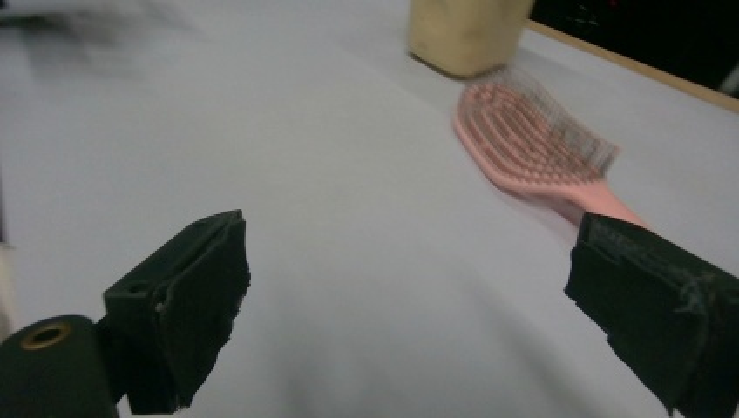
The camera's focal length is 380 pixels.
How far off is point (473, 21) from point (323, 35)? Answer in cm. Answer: About 15.7 centimeters
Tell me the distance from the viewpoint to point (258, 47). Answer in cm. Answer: About 34.9 centimeters
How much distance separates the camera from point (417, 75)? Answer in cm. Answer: About 33.4 centimeters
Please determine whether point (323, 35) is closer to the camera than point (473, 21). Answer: No
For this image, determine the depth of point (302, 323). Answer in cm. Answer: About 15.7 centimeters
